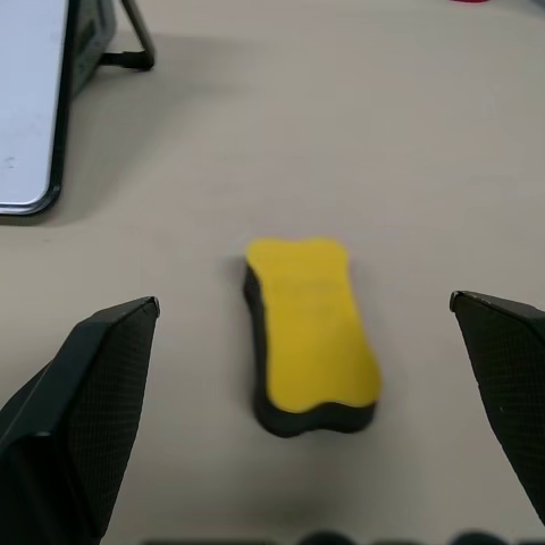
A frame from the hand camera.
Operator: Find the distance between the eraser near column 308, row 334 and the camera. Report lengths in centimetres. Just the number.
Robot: 15.4
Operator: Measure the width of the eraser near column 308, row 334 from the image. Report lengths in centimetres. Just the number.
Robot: 3.9
